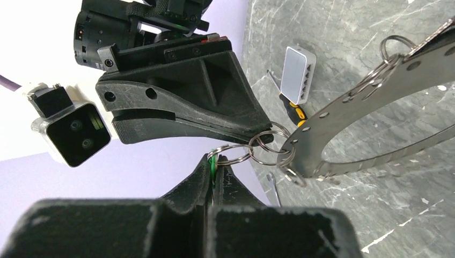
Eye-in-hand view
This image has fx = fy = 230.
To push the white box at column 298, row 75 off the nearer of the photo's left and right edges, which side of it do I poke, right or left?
Left
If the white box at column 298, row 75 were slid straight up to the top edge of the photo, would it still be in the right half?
Yes
